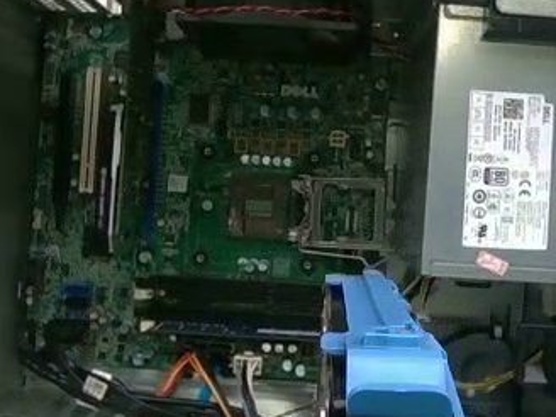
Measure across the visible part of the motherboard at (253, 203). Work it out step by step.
Real size ≈ 24.6 cm
Edges: (35, 186), (388, 215)
Size in pixels = sqrt((388 - 35)^2 + (215 - 186)^2) = 354 px
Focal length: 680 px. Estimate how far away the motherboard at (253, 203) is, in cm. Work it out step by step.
Depth = focal length * real size / size in pixels = 680 * 24.6 / 354 = 47.3 cm
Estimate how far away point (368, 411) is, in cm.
11.6
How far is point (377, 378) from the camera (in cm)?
12.0
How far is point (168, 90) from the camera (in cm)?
47.2
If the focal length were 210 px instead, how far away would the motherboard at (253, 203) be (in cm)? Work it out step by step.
Depth = focal length * real size / size in pixels = 210 * 24.6 / 354 = 14.6 cm
